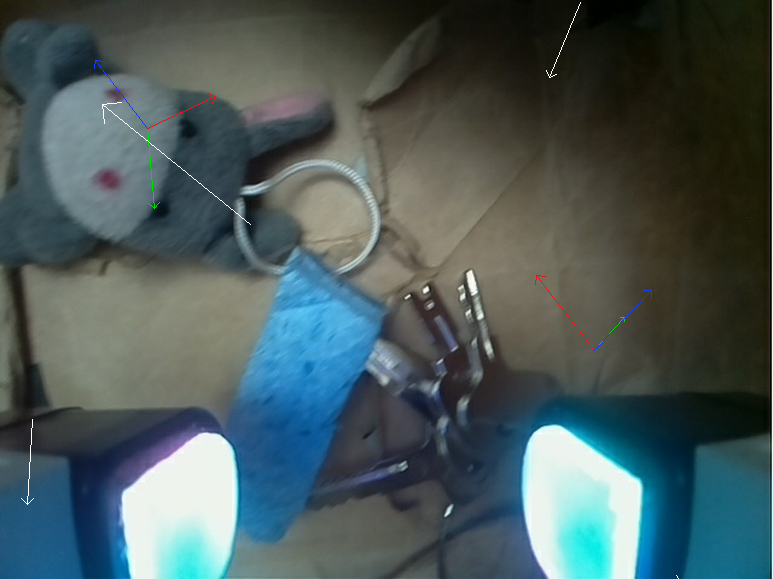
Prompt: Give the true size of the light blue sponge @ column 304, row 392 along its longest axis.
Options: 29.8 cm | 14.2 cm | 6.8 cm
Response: 6.8 cm

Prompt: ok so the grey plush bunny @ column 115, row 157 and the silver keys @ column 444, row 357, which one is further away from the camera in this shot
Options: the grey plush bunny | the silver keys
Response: the silver keys

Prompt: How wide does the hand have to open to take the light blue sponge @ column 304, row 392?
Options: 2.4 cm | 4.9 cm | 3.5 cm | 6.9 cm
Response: 2.4 cm

